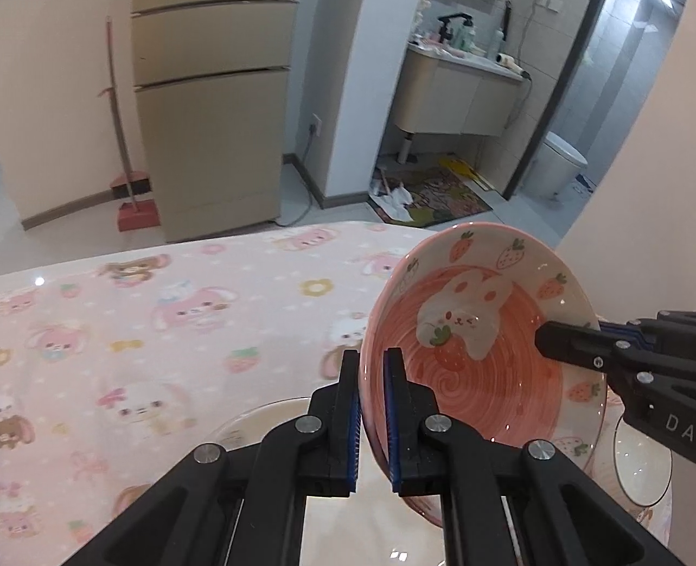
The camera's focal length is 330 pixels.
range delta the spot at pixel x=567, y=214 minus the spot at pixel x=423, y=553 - 1.93 metres
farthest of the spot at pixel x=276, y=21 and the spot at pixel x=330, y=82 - the spot at pixel x=330, y=82
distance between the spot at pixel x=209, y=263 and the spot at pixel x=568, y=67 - 2.03 metres
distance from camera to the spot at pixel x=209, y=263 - 0.36 metres
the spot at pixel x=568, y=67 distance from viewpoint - 1.26 metres
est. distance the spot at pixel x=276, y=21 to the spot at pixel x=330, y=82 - 0.47 metres
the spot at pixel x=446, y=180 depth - 1.99 metres
